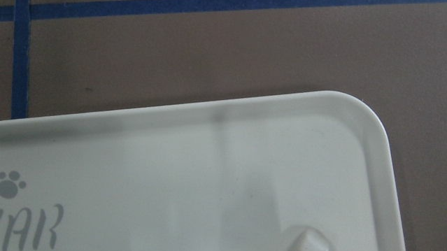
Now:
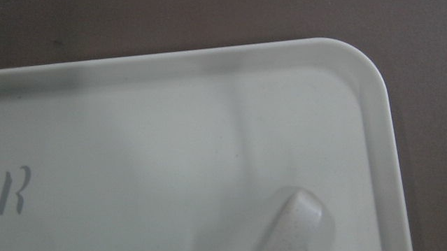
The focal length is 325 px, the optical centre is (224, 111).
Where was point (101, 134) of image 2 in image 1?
[128, 175]
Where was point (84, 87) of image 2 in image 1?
[113, 131]
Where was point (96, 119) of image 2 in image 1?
[124, 161]
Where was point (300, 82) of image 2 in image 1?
[309, 129]
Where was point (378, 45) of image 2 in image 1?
[380, 94]
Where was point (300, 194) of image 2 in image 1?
[309, 232]
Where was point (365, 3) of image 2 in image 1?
[368, 56]
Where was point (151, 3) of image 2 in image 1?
[174, 55]
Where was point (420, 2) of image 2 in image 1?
[418, 55]
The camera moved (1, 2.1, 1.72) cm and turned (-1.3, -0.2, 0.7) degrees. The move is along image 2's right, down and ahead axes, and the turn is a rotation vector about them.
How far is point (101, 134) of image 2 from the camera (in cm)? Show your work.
In image 1: (128, 175)
Lens distortion: small
With the camera's turn undone = (128, 175) rotated by (1.3, 0.2, -0.7) degrees = (130, 168)
Shift in y = 168 - 134 = 34 px
Pixels from centre = 168 - 111 = 57 px
Depth = (focal length · move down - pixels from centre · move ahead) / shift = (325 · 2.1 - 57 · 1.72) / 34 = (682.5 - 98.04) / 34 = 584.46 / 34 = 17.2 cm
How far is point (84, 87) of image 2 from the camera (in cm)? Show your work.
In image 1: (113, 131)
Lens distortion: small
With the camera's turn undone = (113, 131) rotated by (1.3, 0.2, -0.7) degrees = (115, 125)
Shift in y = 125 - 87 = 38 px
Pixels from centre = 125 - 111 = 14 px
Depth = (focal length · move down - pixels from centre · move ahead) / shift = (325 · 2.1 - 14 · 1.72) / 38 = (682.5 - 24.08) / 38 = 658.42 / 38 = 17.3 cm
